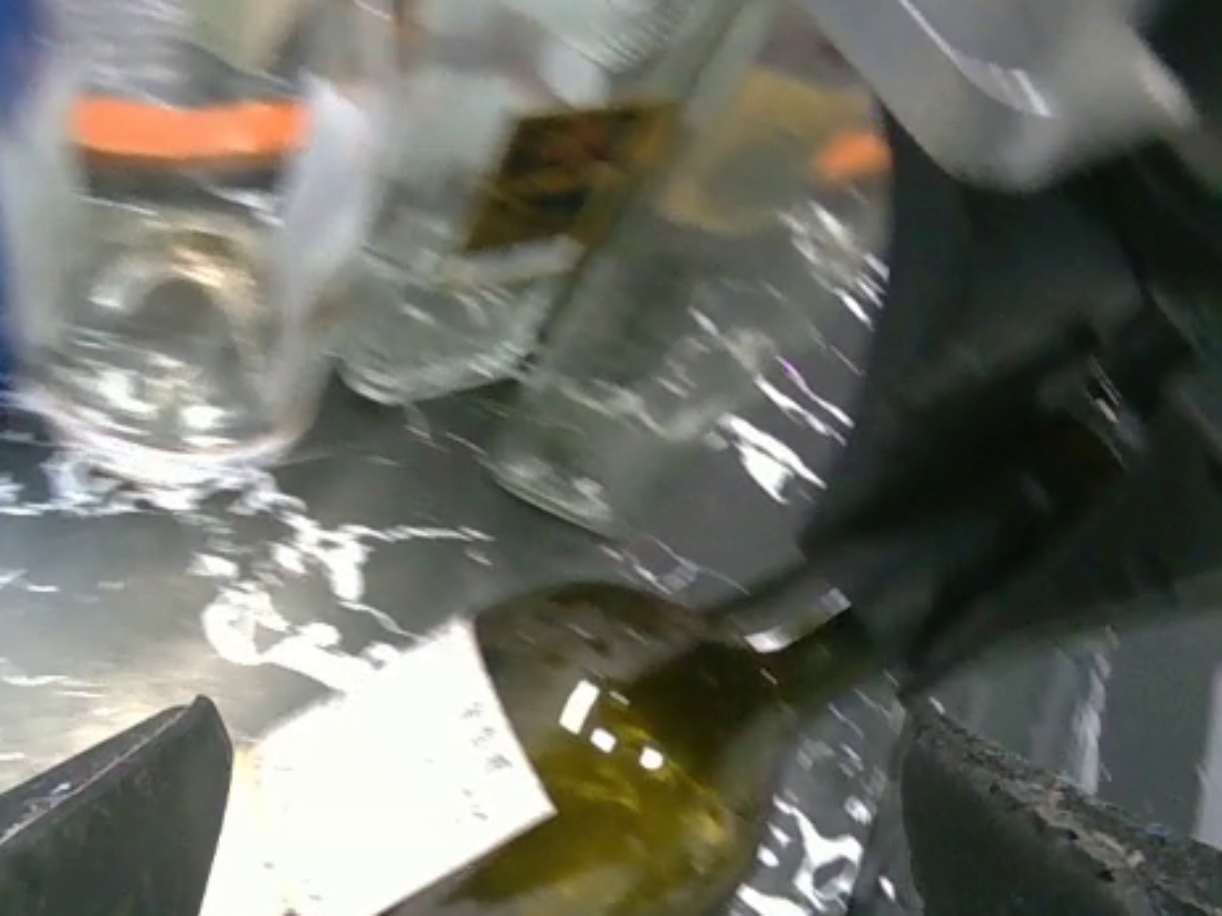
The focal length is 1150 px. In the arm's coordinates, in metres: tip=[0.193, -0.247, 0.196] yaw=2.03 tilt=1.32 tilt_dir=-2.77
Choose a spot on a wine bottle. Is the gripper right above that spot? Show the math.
Wine bottle: at (497, 817)
Spot straight below the gripper: (465, 815)
Error right in the image ~ 0.005 m
Error up in the image ~ 0.000 m
Image right, in the arm's axes = (cos(yaw), sin(yaw)) = (cos(2.03), sin(2.03)) = (-0.443, 0.896)
Image up, in the arm's axes = (-sin(yaw), cos(yaw)) = (-0.896, -0.443)
Move = error right * image right + error up * image up = 0.005 * (-0.443, 0.896) + 0.000 * (-0.896, -0.443) = (-0.002, 0.004) m
Target = tip + move = (0.193, -0.247) + (-0.002, 0.004) = (0.191, -0.243) m
Distance to move = sqrt((-0.002)**2 + 0.004**2) = 0.004 m
Lined up (within 0.02 m)? 0.004 < 0.02, so yes
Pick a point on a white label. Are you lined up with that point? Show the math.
White label: at (386, 790)
Spot straight below the gripper: (465, 815)
Error right in the image ~ -0.011 m
Error up in the image ~ 0.004 m
Image right, in the arm's axes = (cos(yaw), sin(yaw)) = (cos(2.03), sin(2.03)) = (-0.443, 0.896)
Image up, in the arm's axes = (-sin(yaw), cos(yaw)) = (-0.896, -0.443)
Move = error right * image right + error up * image up = -0.011 * (-0.443, 0.896) + 0.004 * (-0.896, -0.443) = (0.001, -0.012) m
Target = tip + move = (0.193, -0.247) + (0.001, -0.012) = (0.194, -0.259) m
Distance to move = sqrt(0.001**2 + (-0.012)**2) = 0.012 m
Lined up (within 0.02 m)? 0.012 < 0.02, so yes
